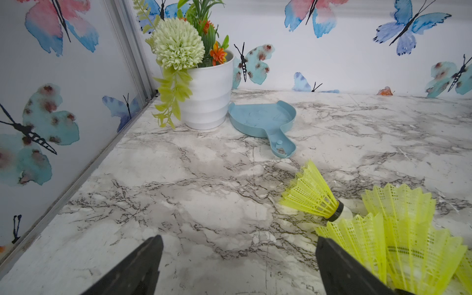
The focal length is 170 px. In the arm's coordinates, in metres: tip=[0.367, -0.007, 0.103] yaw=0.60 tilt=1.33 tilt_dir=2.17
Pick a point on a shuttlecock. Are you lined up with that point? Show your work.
Shuttlecock: at (307, 196)
Going straight down, the gripper lands at: (236, 288)
Offset right in the picture ≈ 0.079 m
Offset up in the picture ≈ 0.071 m
Picture right, in the arm's axes = (cos(yaw), sin(yaw)) = (cos(0.60), sin(0.60)) = (0.825, 0.565)
Picture up, in the arm's axes = (-sin(yaw), cos(yaw)) = (-0.565, 0.825)
Move = offset right × picture right + offset up × picture up = 0.079 × (0.825, 0.565) + 0.071 × (-0.565, 0.825) = (0.025, 0.103) m
Goal = tip + move = (0.367, -0.007) + (0.025, 0.103) = (0.392, 0.096) m
Distance to move = √(0.025² + 0.103²) = 0.106 m
Lined up (within 0.02 m)? 0.106 ≥ 0.02, so no
